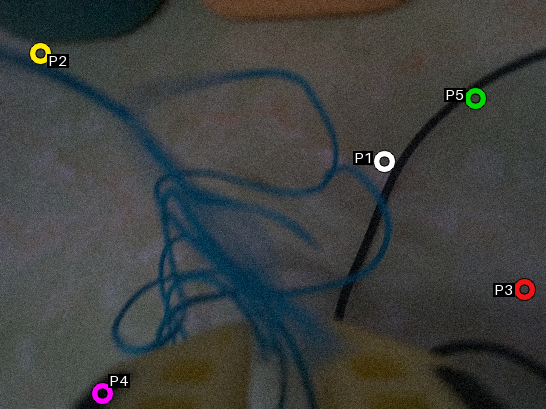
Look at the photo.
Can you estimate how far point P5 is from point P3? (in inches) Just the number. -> 3.0
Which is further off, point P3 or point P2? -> point P2
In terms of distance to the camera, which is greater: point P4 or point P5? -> point P5
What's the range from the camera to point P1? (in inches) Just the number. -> 5.4
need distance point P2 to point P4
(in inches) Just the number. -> 10.7
